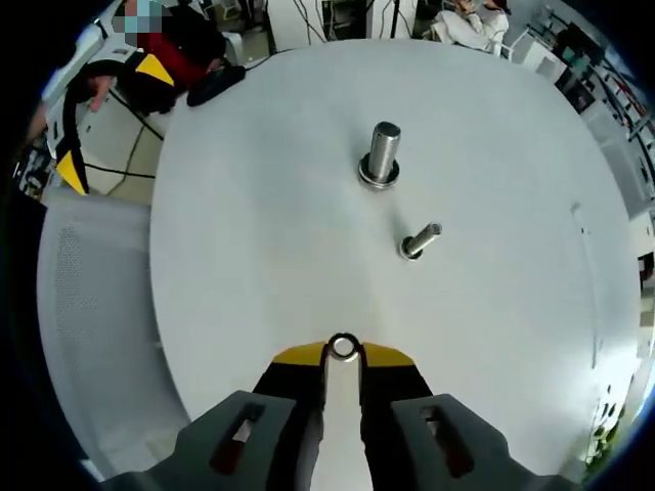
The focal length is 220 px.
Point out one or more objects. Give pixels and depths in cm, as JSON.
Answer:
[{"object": "thin metal washer", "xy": [345, 347], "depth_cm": 12.6}, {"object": "large bolt", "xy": [379, 153], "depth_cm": 14.4}, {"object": "small bolt", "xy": [420, 242], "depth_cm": 13.5}]

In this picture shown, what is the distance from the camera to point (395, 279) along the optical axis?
0.172 metres

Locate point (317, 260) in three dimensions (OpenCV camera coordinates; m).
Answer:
(-0.015, 0.008, 0.178)

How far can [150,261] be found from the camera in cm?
18.7

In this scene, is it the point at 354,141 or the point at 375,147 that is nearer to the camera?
the point at 375,147

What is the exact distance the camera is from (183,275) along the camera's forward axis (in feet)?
0.593

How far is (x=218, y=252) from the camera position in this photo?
18.4cm

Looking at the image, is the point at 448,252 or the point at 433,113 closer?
the point at 448,252

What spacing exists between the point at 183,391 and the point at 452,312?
0.922 ft

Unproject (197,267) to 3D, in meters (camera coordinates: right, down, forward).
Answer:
(-0.136, 0.017, 0.182)

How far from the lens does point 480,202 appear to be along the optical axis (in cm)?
18.4

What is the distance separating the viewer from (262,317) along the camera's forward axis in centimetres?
16.9

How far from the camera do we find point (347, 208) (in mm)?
187

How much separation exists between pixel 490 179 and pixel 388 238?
0.147 m

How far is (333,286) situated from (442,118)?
0.786ft

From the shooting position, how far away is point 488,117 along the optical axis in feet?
0.701

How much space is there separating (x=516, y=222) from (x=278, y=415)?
0.263 m

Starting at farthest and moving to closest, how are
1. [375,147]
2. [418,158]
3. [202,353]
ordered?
1. [418,158]
2. [202,353]
3. [375,147]
